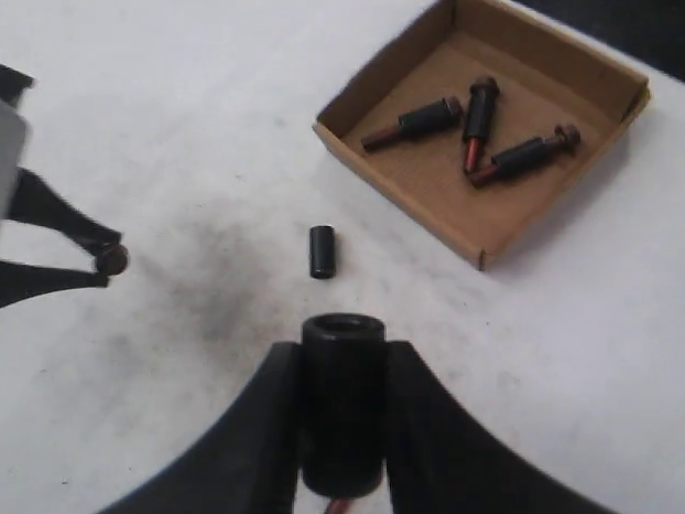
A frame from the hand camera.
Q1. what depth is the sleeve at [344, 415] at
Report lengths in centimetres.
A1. 10.7 cm

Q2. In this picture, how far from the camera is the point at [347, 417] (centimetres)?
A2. 10.7 cm

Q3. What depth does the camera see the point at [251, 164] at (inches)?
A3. 16.3 in

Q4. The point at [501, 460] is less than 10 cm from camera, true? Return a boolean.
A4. true

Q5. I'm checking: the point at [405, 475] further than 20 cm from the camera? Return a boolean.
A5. false

